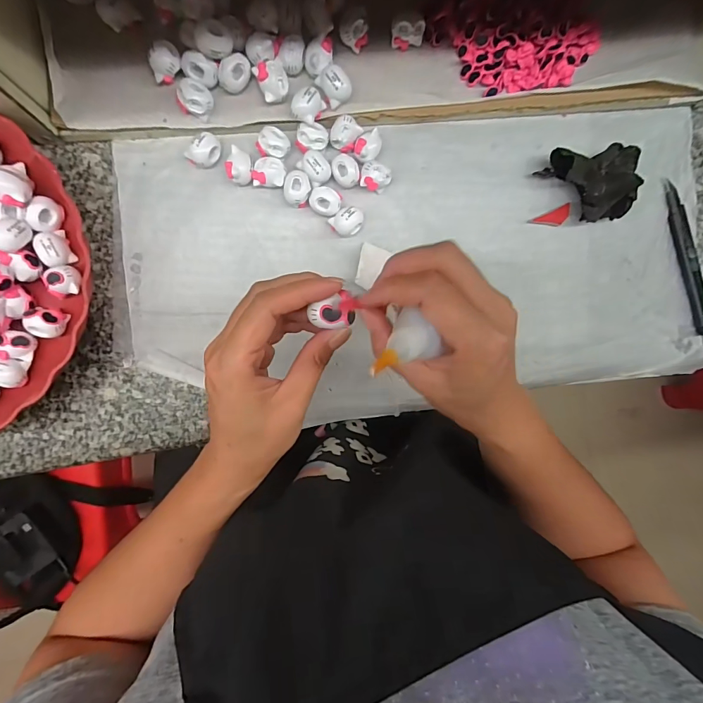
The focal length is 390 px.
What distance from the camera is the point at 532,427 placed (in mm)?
247

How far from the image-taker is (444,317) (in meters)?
0.17

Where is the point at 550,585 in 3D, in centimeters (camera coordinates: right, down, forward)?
(9.9, 11.7, 19.6)

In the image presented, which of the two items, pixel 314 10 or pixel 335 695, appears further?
pixel 314 10

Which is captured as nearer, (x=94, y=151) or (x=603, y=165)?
(x=94, y=151)

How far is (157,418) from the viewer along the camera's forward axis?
321 millimetres

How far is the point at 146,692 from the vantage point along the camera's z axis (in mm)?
161

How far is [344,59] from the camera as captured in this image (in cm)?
31.1

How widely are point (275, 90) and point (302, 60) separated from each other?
33 millimetres

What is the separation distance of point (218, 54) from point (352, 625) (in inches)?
14.03

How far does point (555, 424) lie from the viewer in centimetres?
137.5

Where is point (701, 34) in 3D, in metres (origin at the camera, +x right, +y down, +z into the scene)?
(0.300, -0.272, 0.336)

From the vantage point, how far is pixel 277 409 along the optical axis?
0.20m

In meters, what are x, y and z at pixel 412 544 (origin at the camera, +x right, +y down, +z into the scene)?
(0.031, 0.099, 0.201)

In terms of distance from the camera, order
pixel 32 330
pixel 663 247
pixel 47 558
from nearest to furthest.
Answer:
pixel 32 330
pixel 663 247
pixel 47 558

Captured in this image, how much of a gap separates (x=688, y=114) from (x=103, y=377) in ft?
1.86

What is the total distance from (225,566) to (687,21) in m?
0.55

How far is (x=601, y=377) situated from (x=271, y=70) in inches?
15.13

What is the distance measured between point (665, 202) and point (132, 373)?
0.50m

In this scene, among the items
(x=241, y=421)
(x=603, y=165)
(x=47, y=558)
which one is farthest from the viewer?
(x=47, y=558)

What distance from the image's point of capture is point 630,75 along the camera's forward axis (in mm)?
327

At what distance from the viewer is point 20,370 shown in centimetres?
29.1

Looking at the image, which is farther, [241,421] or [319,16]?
[319,16]
